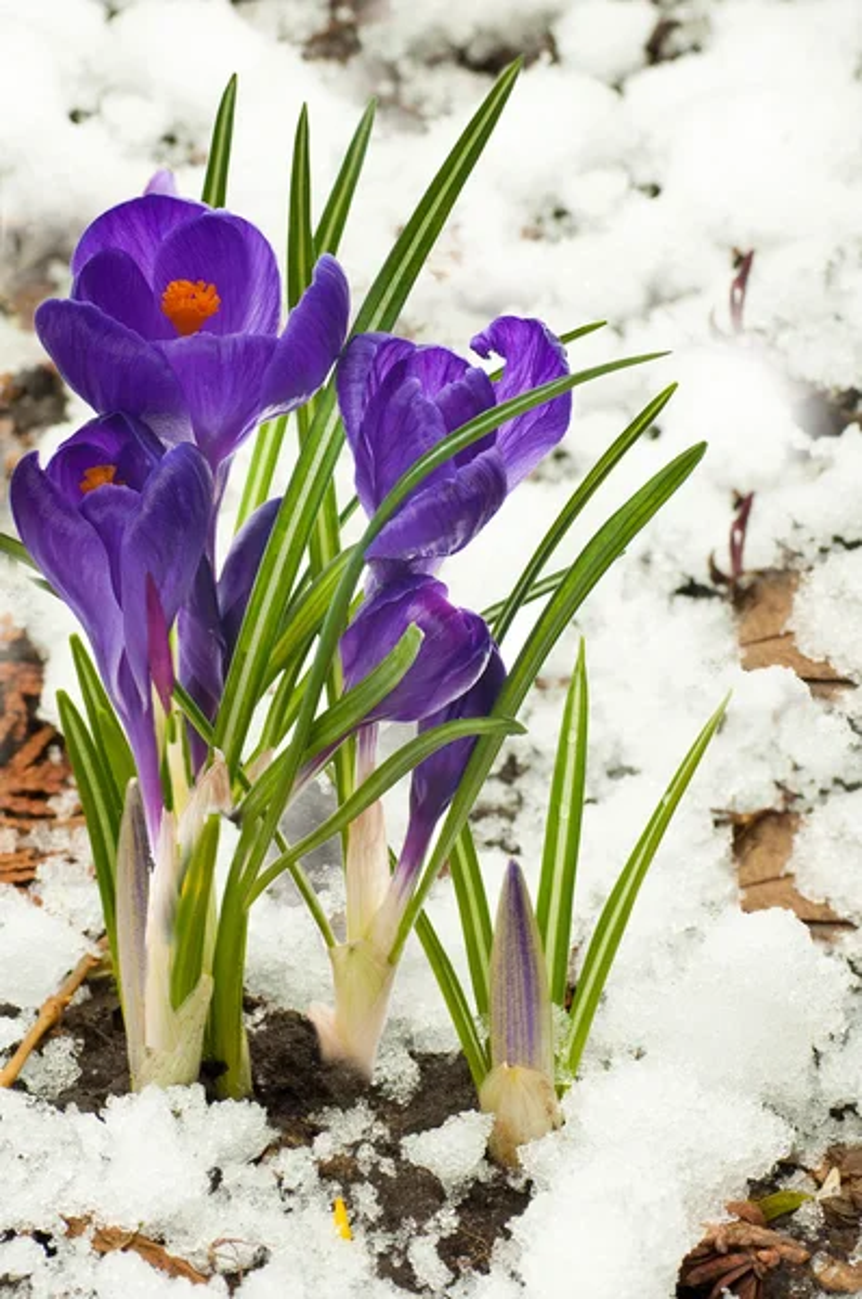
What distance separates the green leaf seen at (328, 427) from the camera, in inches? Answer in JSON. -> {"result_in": 12.4}
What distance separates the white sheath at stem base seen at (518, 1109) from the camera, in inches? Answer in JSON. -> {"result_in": 12.3}
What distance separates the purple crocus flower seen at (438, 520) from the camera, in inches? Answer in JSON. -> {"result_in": 11.2}
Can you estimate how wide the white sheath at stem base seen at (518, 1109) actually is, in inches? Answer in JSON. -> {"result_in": 0.5}
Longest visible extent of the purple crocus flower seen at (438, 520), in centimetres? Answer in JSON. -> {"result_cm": 7.0}
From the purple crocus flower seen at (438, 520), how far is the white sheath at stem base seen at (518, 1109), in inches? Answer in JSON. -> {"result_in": 3.4}
